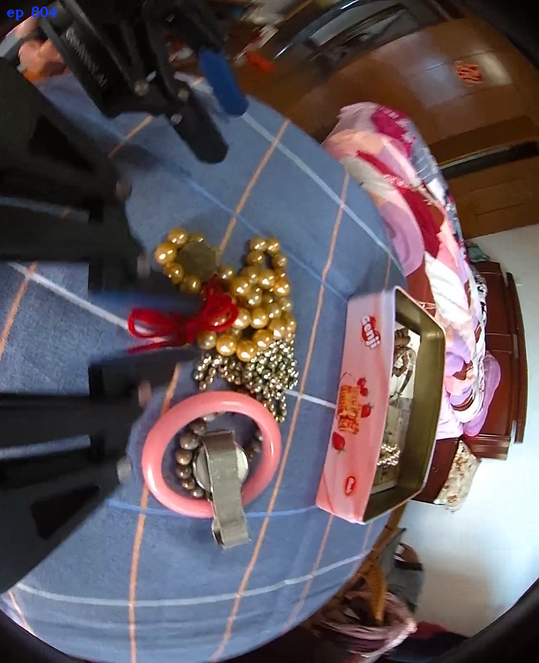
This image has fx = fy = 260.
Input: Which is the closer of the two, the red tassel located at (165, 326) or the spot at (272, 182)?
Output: Looks like the red tassel located at (165, 326).
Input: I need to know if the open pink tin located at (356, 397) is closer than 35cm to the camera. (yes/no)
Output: Yes
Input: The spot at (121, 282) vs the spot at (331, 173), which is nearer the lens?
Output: The spot at (121, 282), by the look of it.
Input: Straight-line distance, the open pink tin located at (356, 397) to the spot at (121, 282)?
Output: About 17.6cm.
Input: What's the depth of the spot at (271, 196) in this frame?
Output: About 17.1cm.
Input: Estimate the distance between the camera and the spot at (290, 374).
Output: The camera is 16.2cm from the spot at (290, 374).
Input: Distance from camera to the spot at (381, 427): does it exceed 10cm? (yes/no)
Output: Yes
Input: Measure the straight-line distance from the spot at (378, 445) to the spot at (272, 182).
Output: 20.9cm
